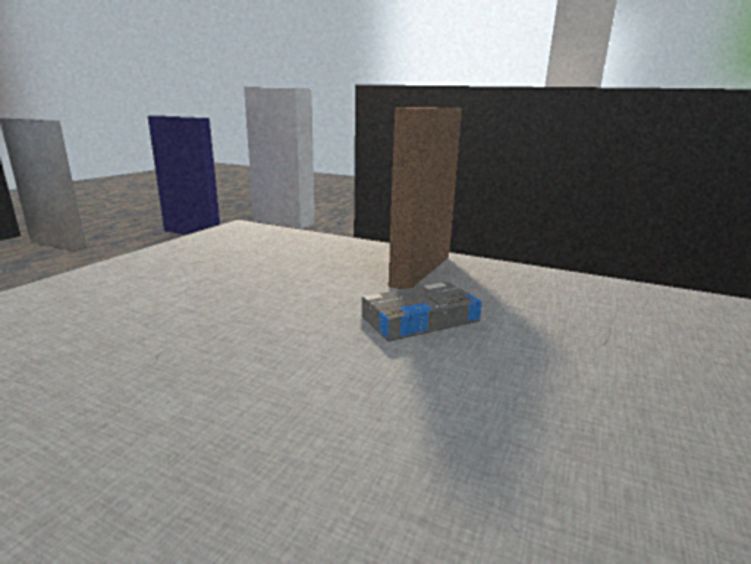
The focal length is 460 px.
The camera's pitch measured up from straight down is 69°.
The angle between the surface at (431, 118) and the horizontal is 90°.
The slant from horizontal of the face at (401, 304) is 0°.
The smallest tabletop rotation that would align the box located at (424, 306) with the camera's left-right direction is 27°.
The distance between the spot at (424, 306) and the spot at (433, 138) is 140 mm.
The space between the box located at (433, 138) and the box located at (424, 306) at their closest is 28 mm.
